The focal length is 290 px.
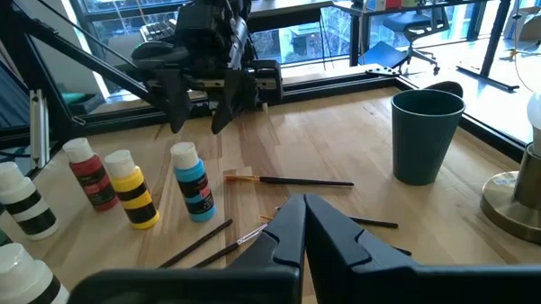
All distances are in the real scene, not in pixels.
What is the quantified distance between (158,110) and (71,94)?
127.14 inches

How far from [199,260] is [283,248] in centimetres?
27.9

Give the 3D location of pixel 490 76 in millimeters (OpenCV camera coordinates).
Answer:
(2129, -728, 2727)

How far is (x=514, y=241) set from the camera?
0.937 feet

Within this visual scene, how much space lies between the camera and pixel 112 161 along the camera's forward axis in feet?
1.045

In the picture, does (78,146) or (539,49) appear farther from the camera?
(539,49)

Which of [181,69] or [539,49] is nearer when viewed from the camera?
[181,69]

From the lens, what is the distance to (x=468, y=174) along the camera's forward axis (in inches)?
14.95

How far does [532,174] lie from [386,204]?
14.5 cm

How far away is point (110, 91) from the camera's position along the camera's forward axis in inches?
130.67

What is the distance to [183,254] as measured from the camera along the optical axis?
0.320 meters

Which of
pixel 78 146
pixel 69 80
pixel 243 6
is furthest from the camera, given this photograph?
pixel 69 80

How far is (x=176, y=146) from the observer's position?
33.1 centimetres

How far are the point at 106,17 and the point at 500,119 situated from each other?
3772 mm

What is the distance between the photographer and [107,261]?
0.326m

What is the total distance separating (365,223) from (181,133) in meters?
0.399

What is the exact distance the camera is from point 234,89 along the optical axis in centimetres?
34.2

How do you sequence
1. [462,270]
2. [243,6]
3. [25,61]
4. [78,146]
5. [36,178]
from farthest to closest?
[25,61], [36,178], [243,6], [78,146], [462,270]

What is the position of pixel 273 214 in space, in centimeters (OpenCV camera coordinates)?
(0.4, 7.7, 36.1)

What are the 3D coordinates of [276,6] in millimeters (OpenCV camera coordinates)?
(23, -510, 1020)

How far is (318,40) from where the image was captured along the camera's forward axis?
3.384 metres

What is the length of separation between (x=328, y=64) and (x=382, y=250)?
3.617 meters

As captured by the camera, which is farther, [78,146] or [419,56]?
[419,56]
